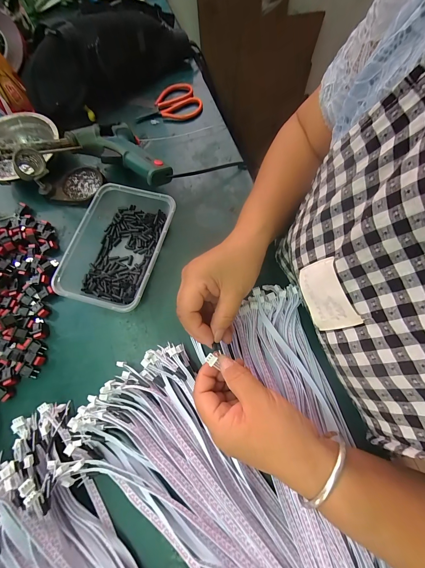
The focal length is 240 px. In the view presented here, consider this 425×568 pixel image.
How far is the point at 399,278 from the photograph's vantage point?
16.9cm

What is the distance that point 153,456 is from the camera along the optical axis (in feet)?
0.800

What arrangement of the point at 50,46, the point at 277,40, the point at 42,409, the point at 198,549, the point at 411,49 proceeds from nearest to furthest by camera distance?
1. the point at 411,49
2. the point at 198,549
3. the point at 42,409
4. the point at 50,46
5. the point at 277,40

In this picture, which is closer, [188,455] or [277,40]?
[188,455]

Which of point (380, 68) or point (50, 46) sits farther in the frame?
point (50, 46)

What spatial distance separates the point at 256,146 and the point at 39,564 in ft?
3.526

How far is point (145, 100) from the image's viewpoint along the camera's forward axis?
16.72 inches

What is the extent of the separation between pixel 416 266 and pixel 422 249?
0.48 inches

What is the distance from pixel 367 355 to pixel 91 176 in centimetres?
42.8

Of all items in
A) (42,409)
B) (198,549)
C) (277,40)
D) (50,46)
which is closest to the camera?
(198,549)

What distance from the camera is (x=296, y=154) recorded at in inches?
11.20

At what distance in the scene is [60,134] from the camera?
0.378 meters

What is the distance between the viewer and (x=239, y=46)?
0.777 m

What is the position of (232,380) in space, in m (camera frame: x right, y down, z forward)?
(0.017, 0.083, 0.207)

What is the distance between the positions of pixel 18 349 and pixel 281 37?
88.1 cm

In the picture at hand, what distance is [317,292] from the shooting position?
206 mm

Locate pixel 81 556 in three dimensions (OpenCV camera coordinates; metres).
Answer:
(-0.121, 0.253, 0.225)

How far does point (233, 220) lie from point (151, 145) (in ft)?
0.616

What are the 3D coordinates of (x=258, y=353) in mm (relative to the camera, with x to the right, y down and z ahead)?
(53, 79, 275)

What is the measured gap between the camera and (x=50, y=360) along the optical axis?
0.299 meters

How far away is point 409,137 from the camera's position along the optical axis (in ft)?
0.509

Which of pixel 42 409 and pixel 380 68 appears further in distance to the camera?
pixel 42 409
